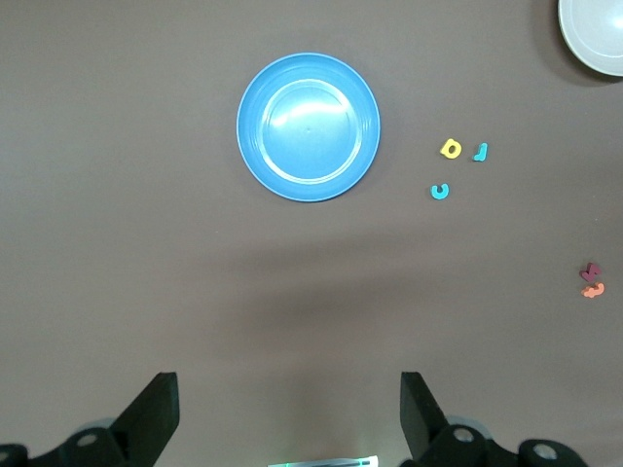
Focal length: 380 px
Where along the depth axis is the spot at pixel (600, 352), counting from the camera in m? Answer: 0.603 metres
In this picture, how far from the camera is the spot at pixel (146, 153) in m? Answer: 0.550 metres
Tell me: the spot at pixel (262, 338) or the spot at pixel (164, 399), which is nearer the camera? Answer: The spot at pixel (164, 399)
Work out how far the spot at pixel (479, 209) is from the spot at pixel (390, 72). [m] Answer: 0.237 metres
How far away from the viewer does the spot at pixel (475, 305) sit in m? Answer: 0.590 metres
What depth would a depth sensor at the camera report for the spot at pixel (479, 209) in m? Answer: 0.559 metres
